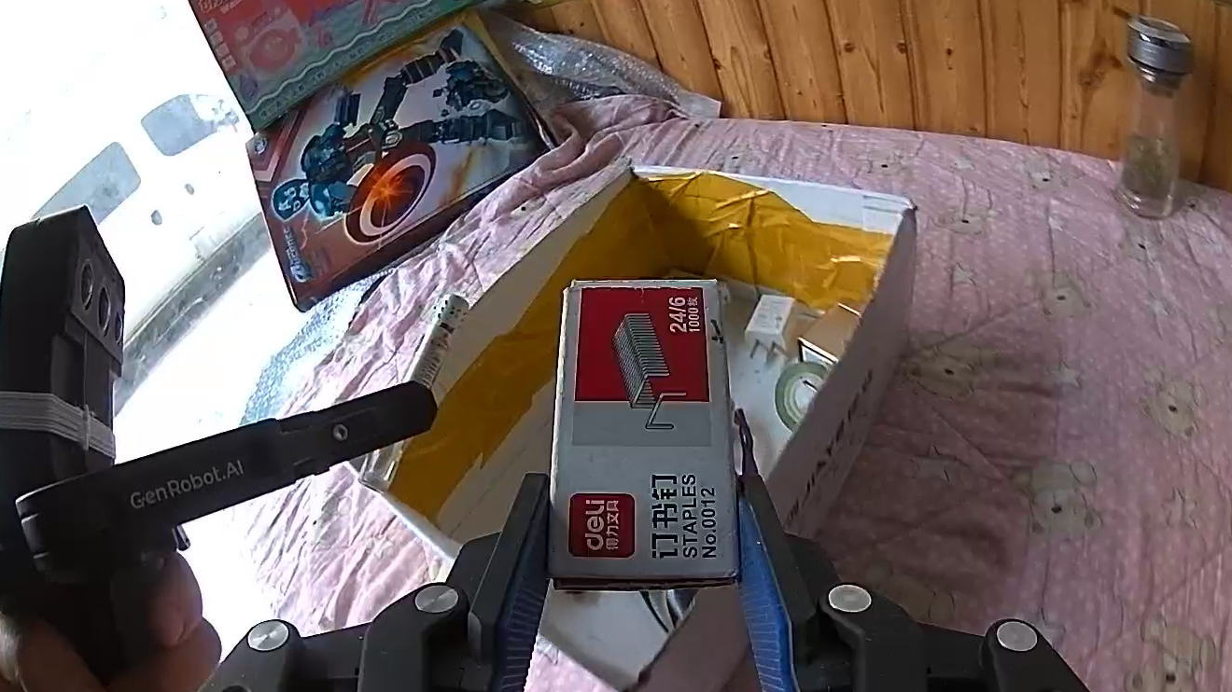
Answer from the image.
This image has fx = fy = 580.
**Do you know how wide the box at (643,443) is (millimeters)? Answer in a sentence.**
A gripper closing on the box at (643,443) needs an opening of about 36 millimeters.

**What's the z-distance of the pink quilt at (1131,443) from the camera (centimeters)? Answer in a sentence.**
From where the picture was taken, the pink quilt at (1131,443) is about 26 centimeters away.

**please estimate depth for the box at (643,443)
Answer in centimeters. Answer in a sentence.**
Seen from the camera, the box at (643,443) lies at a depth of 12 centimeters.

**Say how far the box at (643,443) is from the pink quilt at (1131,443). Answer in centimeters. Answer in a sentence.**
The direct distance between the box at (643,443) and the pink quilt at (1131,443) works out to 34 centimeters.

